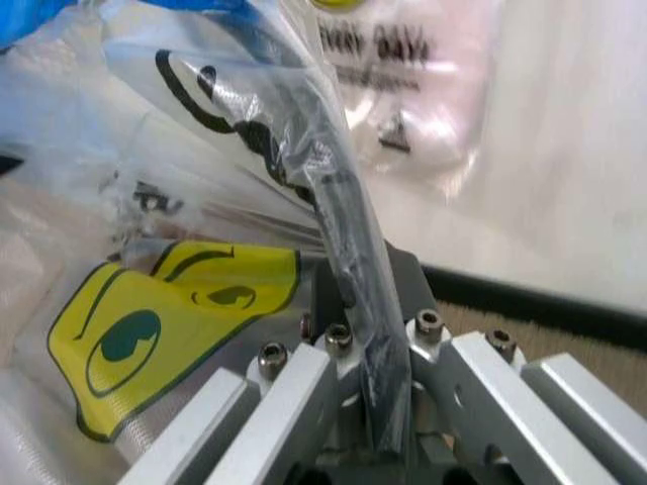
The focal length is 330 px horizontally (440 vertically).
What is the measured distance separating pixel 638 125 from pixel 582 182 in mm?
60

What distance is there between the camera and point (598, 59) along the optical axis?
1.020 feet

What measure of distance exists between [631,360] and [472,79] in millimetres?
382

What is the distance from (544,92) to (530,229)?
13.5 cm

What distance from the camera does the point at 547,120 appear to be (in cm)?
35.2

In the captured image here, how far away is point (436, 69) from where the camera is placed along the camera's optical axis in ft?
1.032

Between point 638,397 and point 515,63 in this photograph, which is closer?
point 515,63

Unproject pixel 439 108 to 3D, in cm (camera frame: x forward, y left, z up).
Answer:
(32.8, -11.9, 10.2)

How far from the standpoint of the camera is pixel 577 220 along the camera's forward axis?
389 millimetres

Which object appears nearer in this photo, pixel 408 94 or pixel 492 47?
pixel 492 47

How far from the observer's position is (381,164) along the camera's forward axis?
388 mm

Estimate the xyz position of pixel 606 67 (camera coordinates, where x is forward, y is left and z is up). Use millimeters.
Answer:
(312, -275, 128)

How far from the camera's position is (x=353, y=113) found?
0.389 meters

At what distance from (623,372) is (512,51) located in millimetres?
353

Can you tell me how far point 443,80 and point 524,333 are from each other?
0.322m

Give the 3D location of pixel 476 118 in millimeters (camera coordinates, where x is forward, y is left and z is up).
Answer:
(314, -150, 90)

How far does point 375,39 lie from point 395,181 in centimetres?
11.9

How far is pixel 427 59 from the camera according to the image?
1.035 ft

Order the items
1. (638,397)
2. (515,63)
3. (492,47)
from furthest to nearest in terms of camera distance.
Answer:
(638,397)
(515,63)
(492,47)

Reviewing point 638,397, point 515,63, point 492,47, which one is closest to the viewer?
point 492,47

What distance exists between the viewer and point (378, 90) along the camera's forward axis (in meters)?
0.359

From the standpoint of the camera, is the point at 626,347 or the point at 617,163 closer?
the point at 617,163

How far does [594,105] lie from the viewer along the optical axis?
1.080 feet
